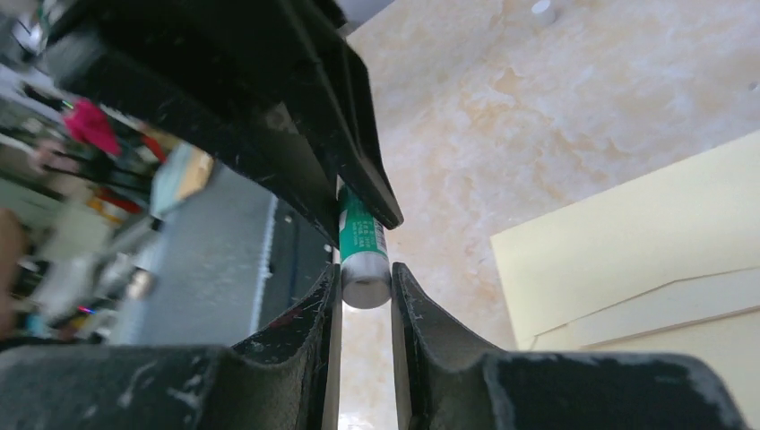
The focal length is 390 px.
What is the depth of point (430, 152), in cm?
44.1
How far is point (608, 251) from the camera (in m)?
0.280
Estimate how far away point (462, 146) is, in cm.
41.5
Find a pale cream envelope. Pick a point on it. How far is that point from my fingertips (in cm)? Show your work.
Where the fingertips would meet: at (369, 271), depth: about 14.9 cm
Pale cream envelope: at (666, 230), depth: about 26.4 cm
Ahead = object depth - fingertip depth = 26.4 - 14.9 = 11.5 cm
Right of the fingertips: about 20.1 cm
Down from the fingertips: about -1.2 cm
Total distance = sqrt(ahead^2 + right^2 + down^2) = sqrt(11.5^2 + 20.1^2 + (-1.2)^2) = 23.2 cm
